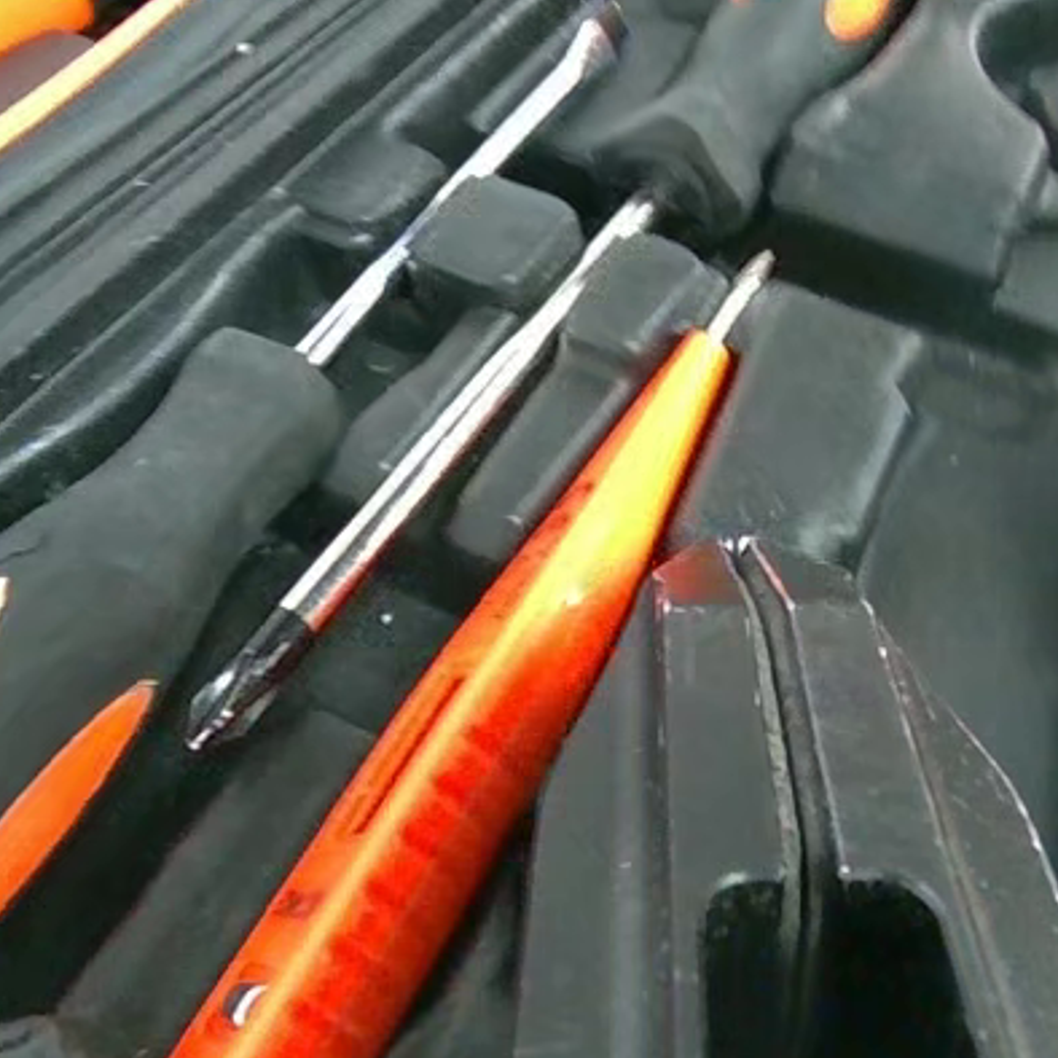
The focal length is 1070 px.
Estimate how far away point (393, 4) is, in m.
0.156
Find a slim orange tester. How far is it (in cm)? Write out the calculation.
Pixel: (463, 788)
Edge pixels: (390, 727), (520, 813)
Size in the image = sqrt((520 - 390)^2 + (813 - 727)^2) = 156 px
True size ≈ 1.4 cm
Distance from the camera = focal length * true size / size in the image = 1070 * 1.4 / 156 = 9.6 cm
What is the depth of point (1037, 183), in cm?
15.4
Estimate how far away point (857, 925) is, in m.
0.058
